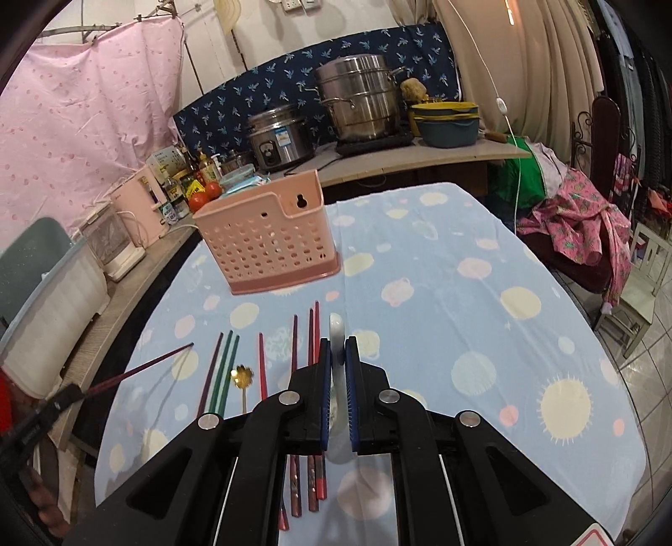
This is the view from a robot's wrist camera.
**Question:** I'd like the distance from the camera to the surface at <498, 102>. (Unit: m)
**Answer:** 0.59

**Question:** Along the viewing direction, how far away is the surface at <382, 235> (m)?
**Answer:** 0.43

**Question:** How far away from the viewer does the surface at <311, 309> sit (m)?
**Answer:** 0.33

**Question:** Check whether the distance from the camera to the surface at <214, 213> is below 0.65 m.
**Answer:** yes

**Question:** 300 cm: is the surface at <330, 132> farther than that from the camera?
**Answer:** no

